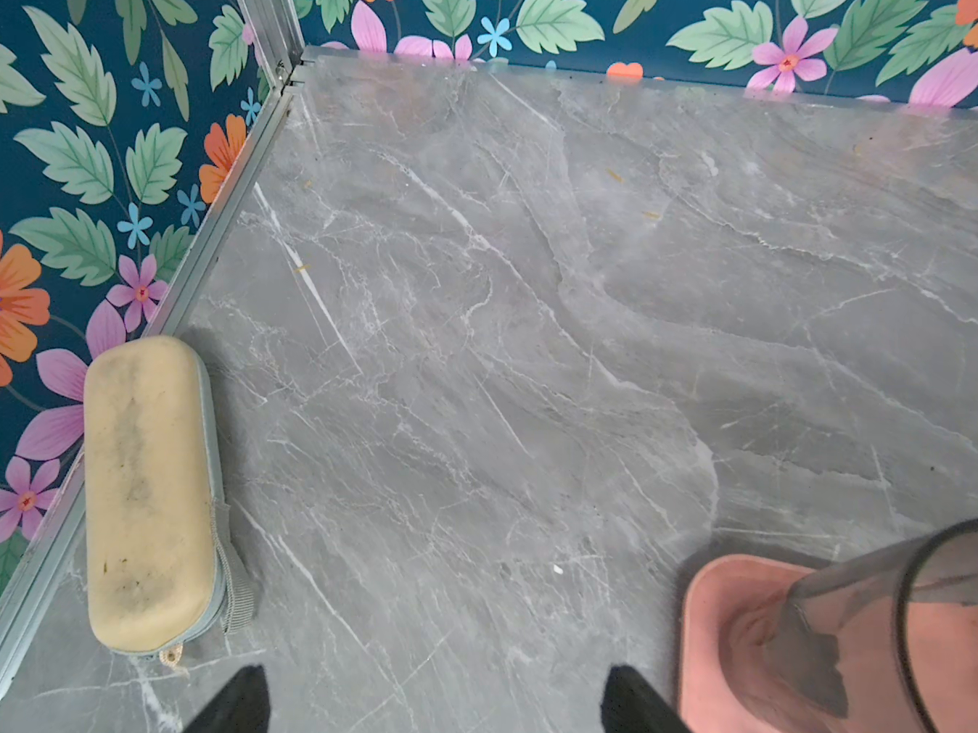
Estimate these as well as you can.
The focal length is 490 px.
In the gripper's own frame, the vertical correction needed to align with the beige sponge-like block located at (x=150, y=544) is 8.7 cm down.
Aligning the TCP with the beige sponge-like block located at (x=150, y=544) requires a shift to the left.
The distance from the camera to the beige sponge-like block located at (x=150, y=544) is 26.3 cm.
